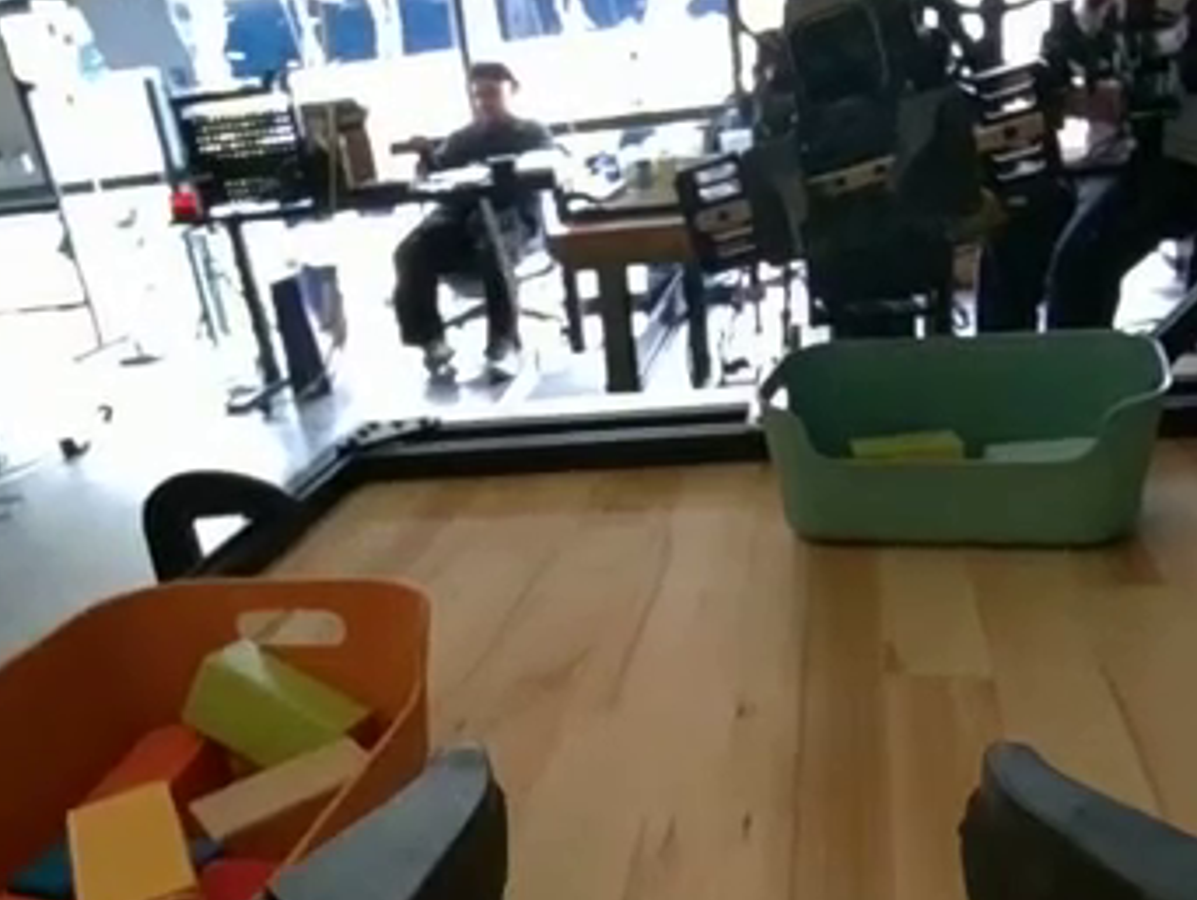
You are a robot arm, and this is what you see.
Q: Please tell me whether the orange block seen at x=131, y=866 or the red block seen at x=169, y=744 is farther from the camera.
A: The red block.
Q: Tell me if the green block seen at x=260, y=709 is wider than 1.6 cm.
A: Yes.
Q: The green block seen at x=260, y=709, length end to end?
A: 5.2 cm.
